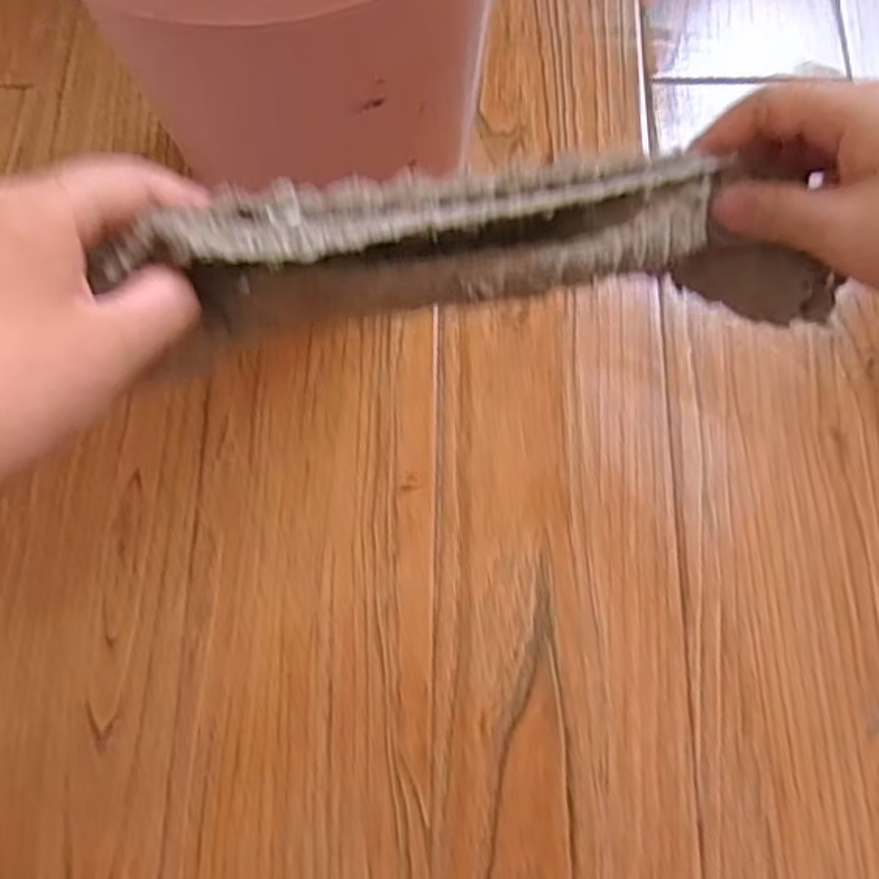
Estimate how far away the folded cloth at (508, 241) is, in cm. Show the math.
Edge pixels: (86, 278), (823, 264)
Physical span ≈ 26.6 cm
Span in pixels = √((823 - 86)² + (278 - 264)²) = 737 px
Focal length ≈ 870 px
Depth = focal length × physical span / span in pixels = 870 × 26.6 / 737 = 31.4 cm
